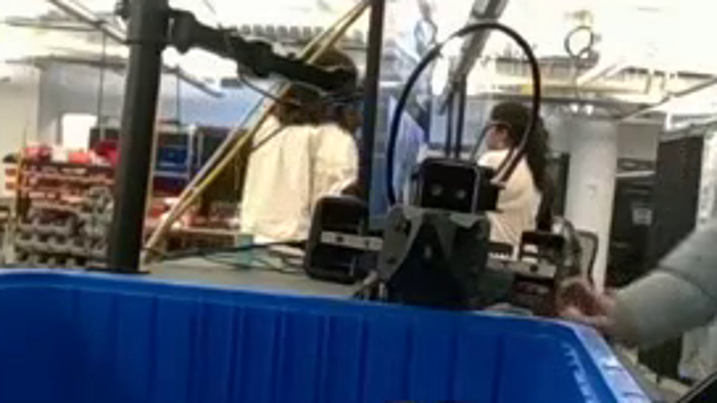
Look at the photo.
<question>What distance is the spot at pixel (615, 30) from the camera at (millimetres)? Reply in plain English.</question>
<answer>The spot at pixel (615, 30) sits 4865 millimetres from the camera.</answer>
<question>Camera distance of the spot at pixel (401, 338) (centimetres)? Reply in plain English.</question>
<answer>The camera sees the spot at pixel (401, 338) at a depth of 39.7 centimetres.</answer>
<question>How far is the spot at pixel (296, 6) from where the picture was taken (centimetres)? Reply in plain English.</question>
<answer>The camera sees the spot at pixel (296, 6) at a depth of 493.4 centimetres.</answer>
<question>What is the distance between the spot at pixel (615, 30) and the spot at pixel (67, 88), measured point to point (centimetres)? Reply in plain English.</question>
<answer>As the crow flies, the spot at pixel (615, 30) to the spot at pixel (67, 88) is 325.3 centimetres.</answer>
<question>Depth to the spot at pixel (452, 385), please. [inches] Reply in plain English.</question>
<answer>In camera coordinates, the spot at pixel (452, 385) has a depth of 15.4 inches.</answer>
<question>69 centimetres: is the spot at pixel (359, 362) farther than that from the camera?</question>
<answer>No</answer>
